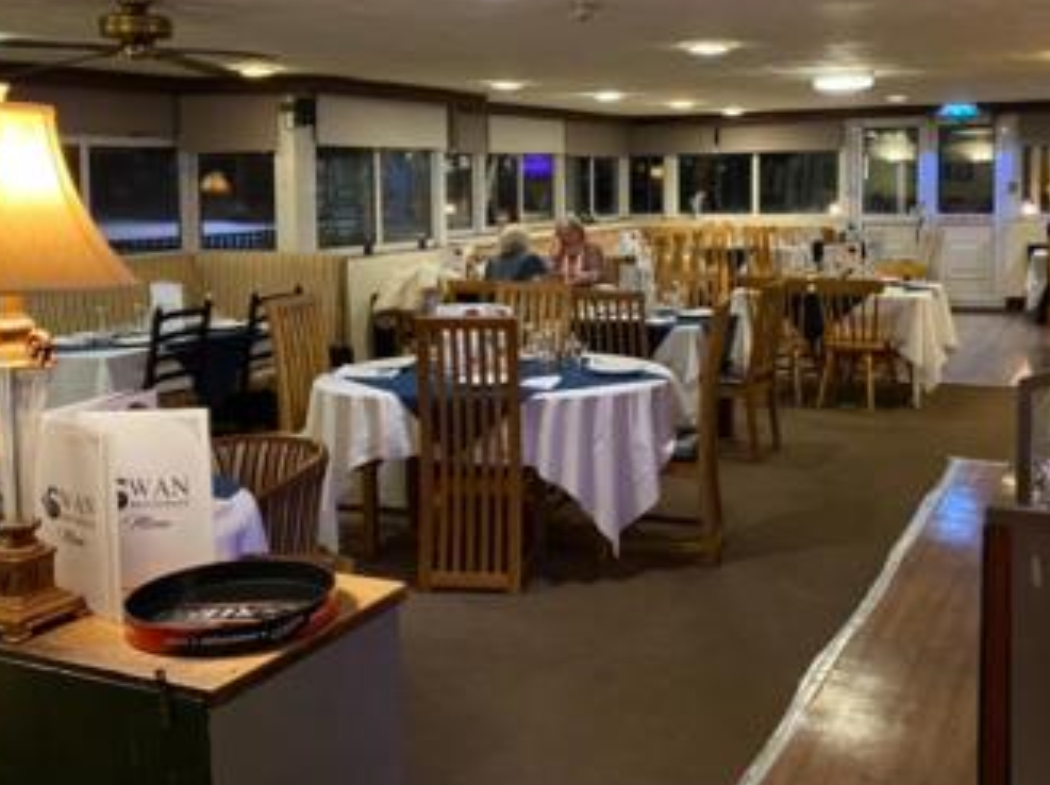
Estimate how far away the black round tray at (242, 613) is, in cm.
167.8
